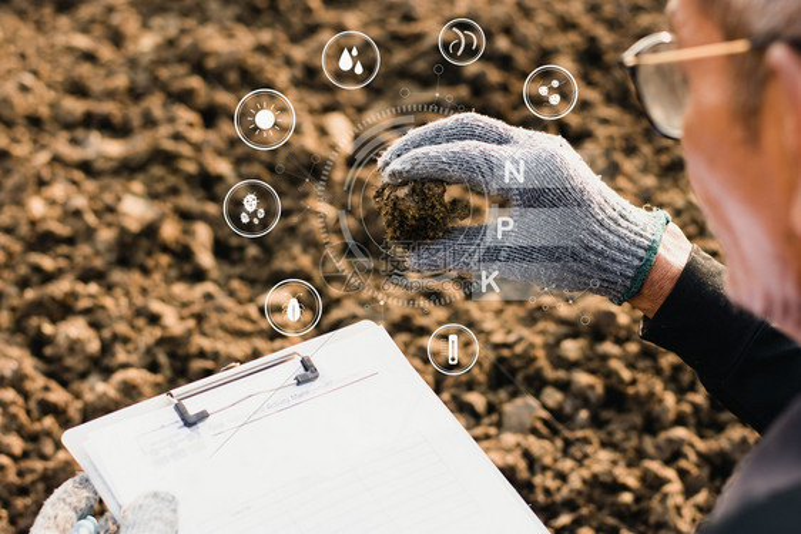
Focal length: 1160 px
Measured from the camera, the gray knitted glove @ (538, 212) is 83 centimeters away.
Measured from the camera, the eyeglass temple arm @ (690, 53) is 60 centimeters away.
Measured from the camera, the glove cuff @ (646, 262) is 83 centimeters away.
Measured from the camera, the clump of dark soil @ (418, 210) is 83 centimeters away.
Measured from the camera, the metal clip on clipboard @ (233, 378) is 79 centimeters away.
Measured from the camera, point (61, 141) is 111 centimeters away.
